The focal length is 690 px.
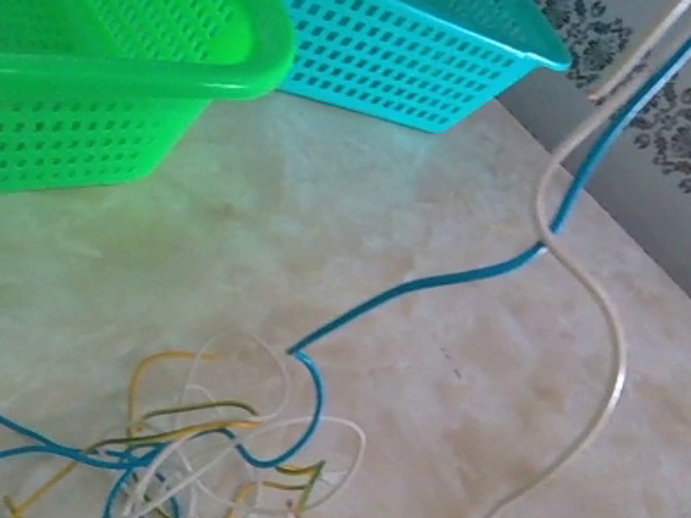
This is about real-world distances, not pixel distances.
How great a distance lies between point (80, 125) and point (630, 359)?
390 mm

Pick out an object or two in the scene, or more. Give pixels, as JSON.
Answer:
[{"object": "cables", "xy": [197, 482]}, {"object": "blue strand", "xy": [410, 287]}, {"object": "whitish strand", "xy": [619, 367]}]

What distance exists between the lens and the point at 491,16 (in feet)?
1.80

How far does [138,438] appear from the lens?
0.26m

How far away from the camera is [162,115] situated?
29.4cm

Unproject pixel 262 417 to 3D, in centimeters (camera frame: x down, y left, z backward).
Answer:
(6.9, 3.6, -29.6)

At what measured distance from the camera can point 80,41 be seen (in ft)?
1.28

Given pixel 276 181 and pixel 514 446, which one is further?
pixel 276 181

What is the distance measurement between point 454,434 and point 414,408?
0.083ft

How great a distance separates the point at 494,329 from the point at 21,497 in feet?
0.94

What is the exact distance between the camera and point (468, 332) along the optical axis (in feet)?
1.34

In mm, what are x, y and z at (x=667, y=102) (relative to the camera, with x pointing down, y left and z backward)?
(-144, -298, -651)

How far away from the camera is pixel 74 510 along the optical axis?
230mm

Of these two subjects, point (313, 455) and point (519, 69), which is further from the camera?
point (519, 69)

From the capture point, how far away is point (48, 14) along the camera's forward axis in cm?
39.1

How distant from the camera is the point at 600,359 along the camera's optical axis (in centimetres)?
46.4

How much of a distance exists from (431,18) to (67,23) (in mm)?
205

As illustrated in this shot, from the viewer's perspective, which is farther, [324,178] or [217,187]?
[324,178]
